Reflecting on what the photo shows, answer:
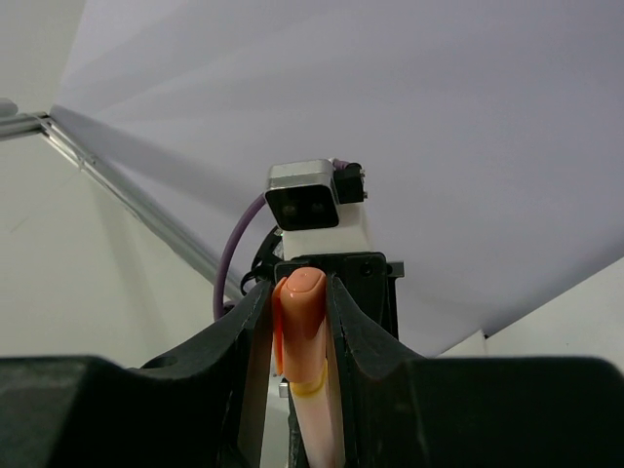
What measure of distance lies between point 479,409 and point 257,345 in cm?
7.8

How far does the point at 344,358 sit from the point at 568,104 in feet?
1.84

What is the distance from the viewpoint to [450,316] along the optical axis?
2.304 ft

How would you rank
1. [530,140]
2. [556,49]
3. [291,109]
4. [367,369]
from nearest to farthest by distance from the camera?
[367,369] < [556,49] < [530,140] < [291,109]

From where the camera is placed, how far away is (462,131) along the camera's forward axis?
1.804 ft

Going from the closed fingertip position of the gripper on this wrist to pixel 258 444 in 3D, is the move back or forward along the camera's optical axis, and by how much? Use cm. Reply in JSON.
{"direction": "back", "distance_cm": 4.4}

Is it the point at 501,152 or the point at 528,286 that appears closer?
the point at 501,152

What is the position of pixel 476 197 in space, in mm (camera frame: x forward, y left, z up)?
(588, -249, 60)

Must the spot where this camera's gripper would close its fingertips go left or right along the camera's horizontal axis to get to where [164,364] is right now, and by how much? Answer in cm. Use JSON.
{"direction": "left", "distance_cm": 2.2}

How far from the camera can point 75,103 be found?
0.74 metres

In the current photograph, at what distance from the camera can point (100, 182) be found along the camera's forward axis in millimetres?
781

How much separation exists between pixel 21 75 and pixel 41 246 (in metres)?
0.36

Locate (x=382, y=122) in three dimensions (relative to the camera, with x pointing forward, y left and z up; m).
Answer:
(0.578, -0.103, 0.172)

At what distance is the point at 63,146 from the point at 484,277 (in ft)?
2.75

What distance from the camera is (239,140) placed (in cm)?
66.5

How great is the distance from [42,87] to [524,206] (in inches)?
35.27

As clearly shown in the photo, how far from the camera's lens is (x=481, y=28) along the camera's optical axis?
19.16 inches

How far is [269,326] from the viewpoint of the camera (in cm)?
12.6

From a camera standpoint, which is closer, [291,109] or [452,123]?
[452,123]

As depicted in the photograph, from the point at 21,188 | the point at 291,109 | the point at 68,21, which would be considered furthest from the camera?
the point at 21,188

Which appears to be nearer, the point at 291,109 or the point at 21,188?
the point at 291,109

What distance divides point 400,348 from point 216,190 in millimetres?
689

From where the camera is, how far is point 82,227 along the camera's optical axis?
87.5 centimetres

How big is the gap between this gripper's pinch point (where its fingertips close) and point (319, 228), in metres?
0.10

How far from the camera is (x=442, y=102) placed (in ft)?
1.77

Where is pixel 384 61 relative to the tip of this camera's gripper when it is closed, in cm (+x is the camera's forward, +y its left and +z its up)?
(38.8, -10.4, 26.4)

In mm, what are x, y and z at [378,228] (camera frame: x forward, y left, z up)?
(664, -111, 14)
